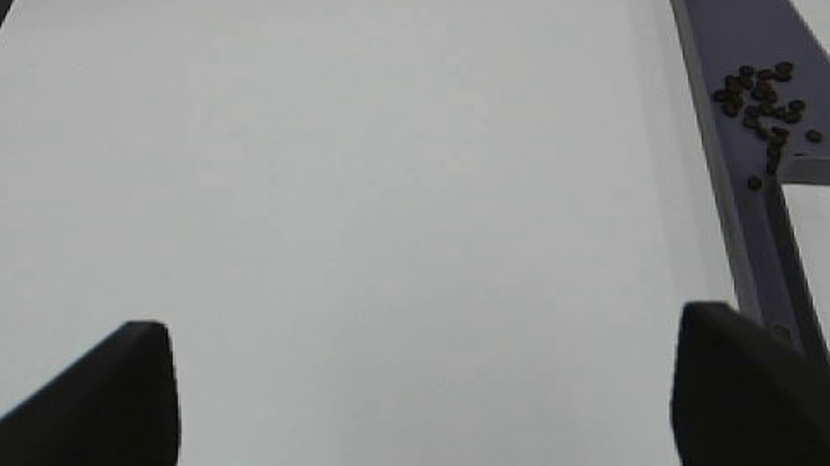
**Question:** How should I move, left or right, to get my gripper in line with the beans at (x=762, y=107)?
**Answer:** right

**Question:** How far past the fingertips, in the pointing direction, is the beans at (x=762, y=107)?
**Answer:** 35.1 cm

